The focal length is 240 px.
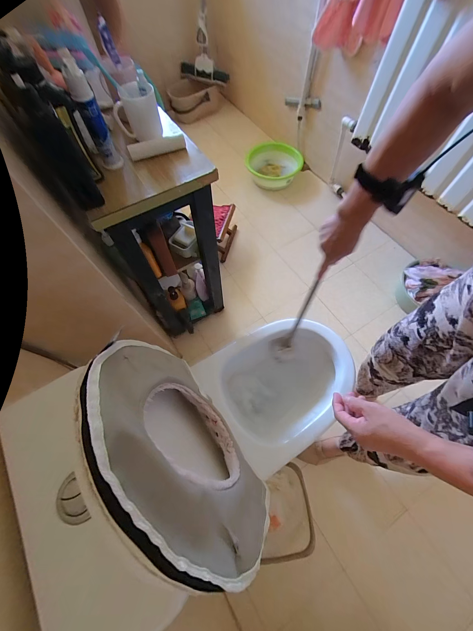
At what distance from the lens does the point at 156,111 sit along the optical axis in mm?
541

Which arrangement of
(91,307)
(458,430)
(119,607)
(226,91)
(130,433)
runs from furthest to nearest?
(226,91)
(91,307)
(458,430)
(119,607)
(130,433)

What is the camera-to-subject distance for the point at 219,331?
1161 millimetres

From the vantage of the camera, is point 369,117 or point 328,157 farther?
point 328,157

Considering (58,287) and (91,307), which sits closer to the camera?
(58,287)

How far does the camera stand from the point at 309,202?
1.470 metres

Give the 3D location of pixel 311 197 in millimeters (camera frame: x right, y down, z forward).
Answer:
(452, -713, 1477)

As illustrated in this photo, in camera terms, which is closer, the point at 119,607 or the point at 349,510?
the point at 119,607

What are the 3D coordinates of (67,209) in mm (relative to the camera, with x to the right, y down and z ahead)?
(-358, -223, 518)

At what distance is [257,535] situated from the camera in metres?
0.329

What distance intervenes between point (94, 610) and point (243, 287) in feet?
3.603

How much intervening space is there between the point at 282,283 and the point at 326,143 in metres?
0.888

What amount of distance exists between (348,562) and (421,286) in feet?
3.492

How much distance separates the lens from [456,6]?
720 mm

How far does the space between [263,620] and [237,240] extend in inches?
57.75

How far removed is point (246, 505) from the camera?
35.9 centimetres

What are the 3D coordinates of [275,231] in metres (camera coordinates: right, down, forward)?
(0.219, -0.469, 1.373)

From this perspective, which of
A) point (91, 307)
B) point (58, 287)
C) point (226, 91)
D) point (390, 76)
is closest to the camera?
point (58, 287)

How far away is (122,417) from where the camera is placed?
24.4 cm

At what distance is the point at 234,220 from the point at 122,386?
1243 mm

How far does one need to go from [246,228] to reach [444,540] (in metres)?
1.521

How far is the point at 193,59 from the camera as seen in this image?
1.741 meters

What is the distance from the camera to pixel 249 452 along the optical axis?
1.963 feet
